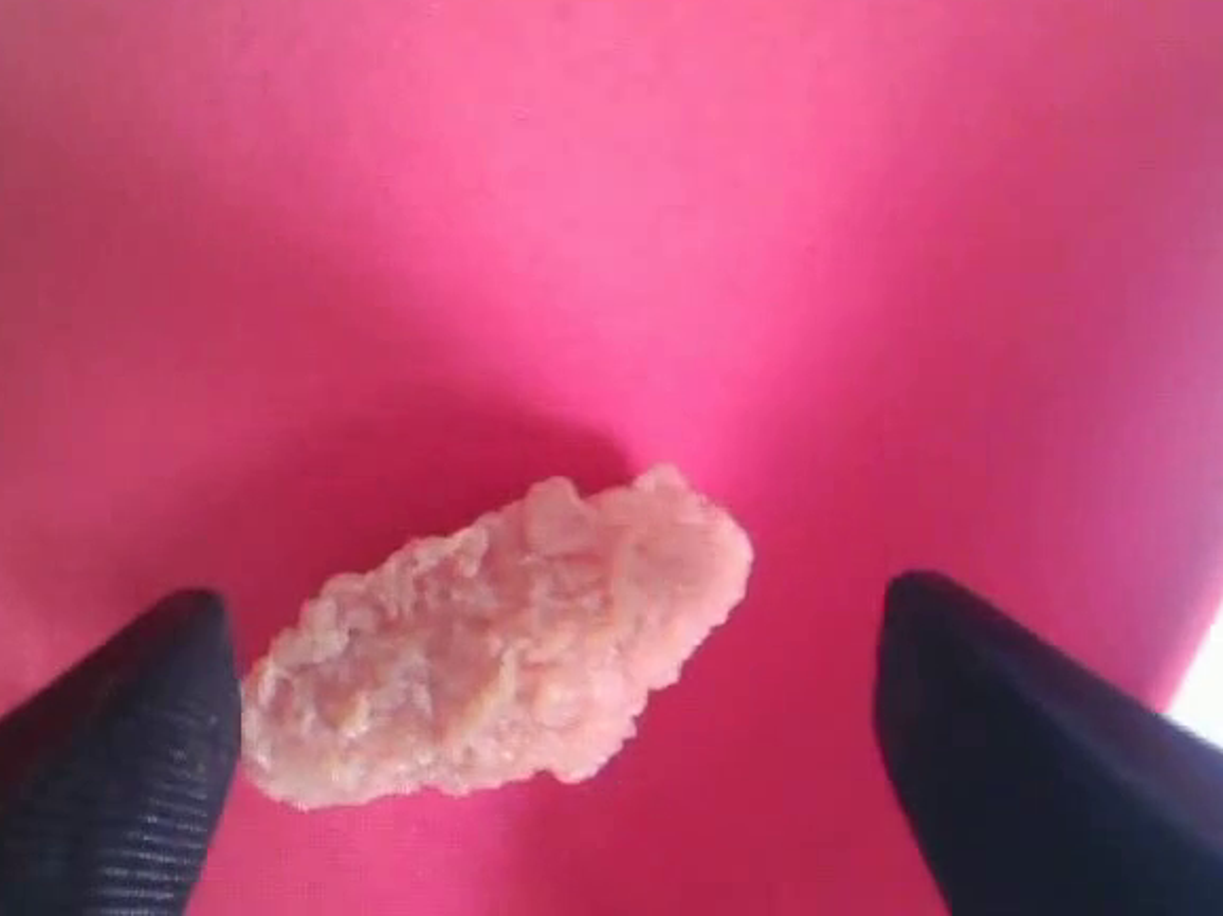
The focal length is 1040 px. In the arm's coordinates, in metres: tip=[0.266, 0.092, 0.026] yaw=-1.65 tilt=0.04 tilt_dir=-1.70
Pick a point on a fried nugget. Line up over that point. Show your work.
Fried nugget: pixel (502, 642)
Spot straight below the gripper: (546, 574)
Gap right in the picture ≈ -0.005 m
Gap up in the picture ≈ -0.007 m
Picture right, in the arm's axes = (cos(yaw), sin(yaw)) = (cos(-1.65), sin(-1.65)) = (-0.079, -0.997)
Picture up, in the arm's axes = (-sin(yaw), cos(yaw)) = (0.997, -0.079)
Move = gap right × picture right + gap up × picture up = -0.005 × (-0.079, -0.997) + (-0.007) × (0.997, -0.079) = (-0.007, 0.006) m
Goal = tip + move = (0.266, 0.092) + (-0.007, 0.006) = (0.259, 0.098) m
Length of the move = √((-0.007)² + 0.006²) = 0.009 m
Lined up to begin with (within 0.02 m)? 0.009 < 0.02, so yes
